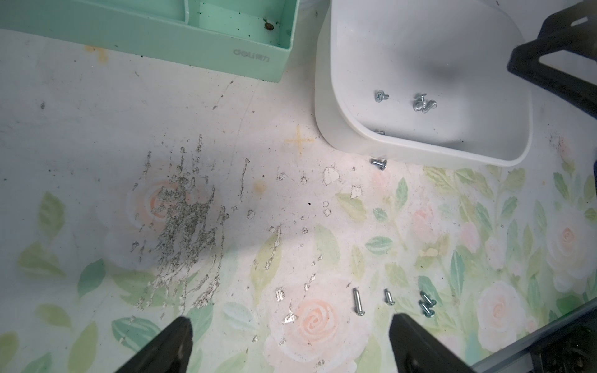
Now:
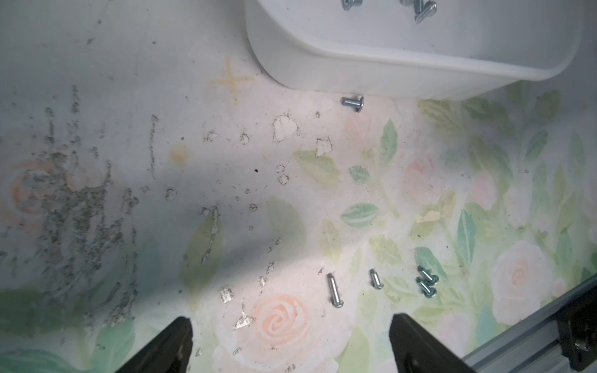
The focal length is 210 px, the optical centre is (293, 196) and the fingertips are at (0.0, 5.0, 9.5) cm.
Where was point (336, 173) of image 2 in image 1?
[364, 212]
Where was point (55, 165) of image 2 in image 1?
[180, 185]
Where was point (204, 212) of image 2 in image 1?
[271, 230]
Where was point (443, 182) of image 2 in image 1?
[440, 227]
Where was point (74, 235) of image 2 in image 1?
[184, 235]
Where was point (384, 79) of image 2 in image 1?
[405, 154]
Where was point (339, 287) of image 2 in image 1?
[361, 300]
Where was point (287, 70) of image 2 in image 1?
[337, 138]
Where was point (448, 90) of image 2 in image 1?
[444, 164]
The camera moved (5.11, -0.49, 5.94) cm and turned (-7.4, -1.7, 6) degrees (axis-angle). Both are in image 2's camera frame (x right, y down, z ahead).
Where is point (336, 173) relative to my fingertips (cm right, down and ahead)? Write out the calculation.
Same point in image 1: (364, 212)
Lens distortion: small
With the camera's turn undone = (364, 212) rotated by (7.4, 1.7, -6) degrees = (371, 177)
Shift in x = 371 - 336 = 35 px
Pixels from centre = 371 - 293 = 78 px
Depth = (focal length * move right - pixels from centre * move ahead) / shift = (210 * 5.11 - 78 * 5.94) / 35 = (1073.1 - 463.32) / 35 = 609.78 / 35 = 17.4 cm
Right of the camera = (x - centre x) * depth / focal length = (336 - 293) * 17.4 / 210 = 3.6 cm
Down from the camera = (y - centre y) * depth / focal length = (173 - 196) * 17.4 / 210 = -1.9 cm
From the fingertips = (right, down, depth) - fingertips = (3.6, -1.9, 17.4) - (0.0, 5.0, 9.5) = (3.6, -6.9, 7.9) cm
Is that point where the fingertips would close? no
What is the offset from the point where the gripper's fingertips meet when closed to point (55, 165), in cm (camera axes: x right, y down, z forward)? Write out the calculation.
Same point in image 1: (180, 185)
Lens distortion: small
With the camera's turn undone = (180, 185) rotated by (7.4, 1.7, -6) degrees = (185, 170)
Shift in x = 185 - 55 = 130 px
Pixels from centre = 185 - 293 = -108 px
Depth = (focal length * move right - pixels from centre * move ahead) / shift = (210 * 5.11 - (-108) * 5.94) / 130 = (1073.1 - (-641.52)) / 130 = 1714.62 / 130 = 13.2 cm
Right of the camera = (x - centre x) * depth / focal length = (55 - 293) * 13.2 / 210 = -15.0 cm
Down from the camera = (y - centre y) * depth / focal length = (165 - 196) * 13.2 / 210 = -1.9 cm
From the fingertips = (right, down, depth) - fingertips = (-15.0, -1.9, 13.2) - (0.0, 5.0, 9.5) = (-15.0, -6.9, 3.7) cm
Is that point where the fingertips would close? no
